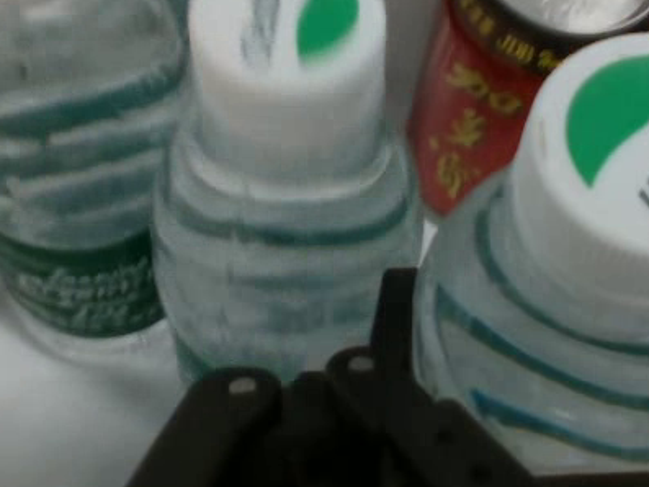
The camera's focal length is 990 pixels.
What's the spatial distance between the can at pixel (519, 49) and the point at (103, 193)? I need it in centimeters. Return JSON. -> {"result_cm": 11.4}
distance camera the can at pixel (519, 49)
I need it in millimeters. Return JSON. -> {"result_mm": 259}
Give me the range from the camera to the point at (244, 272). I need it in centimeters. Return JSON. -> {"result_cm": 19.0}
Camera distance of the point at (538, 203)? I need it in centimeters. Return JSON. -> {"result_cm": 12.4}
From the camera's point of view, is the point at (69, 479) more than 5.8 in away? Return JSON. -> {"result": true}
